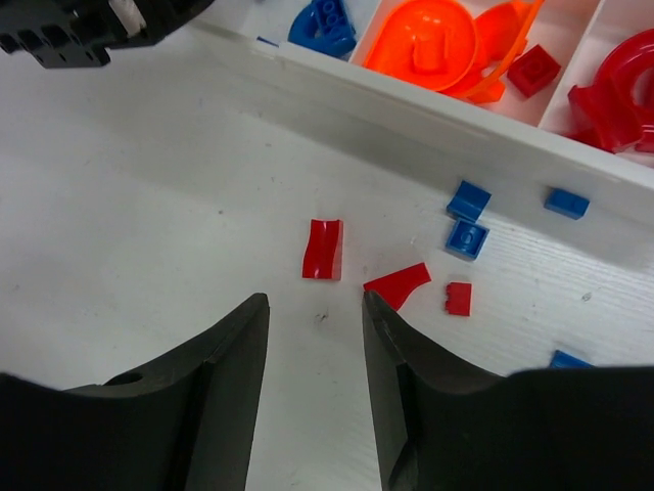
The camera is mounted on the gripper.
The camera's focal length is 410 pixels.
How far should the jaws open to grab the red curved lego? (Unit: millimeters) About 19 mm.
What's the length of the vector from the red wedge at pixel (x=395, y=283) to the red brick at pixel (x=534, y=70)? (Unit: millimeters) About 119 mm.
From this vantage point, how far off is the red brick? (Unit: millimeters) About 187 mm.
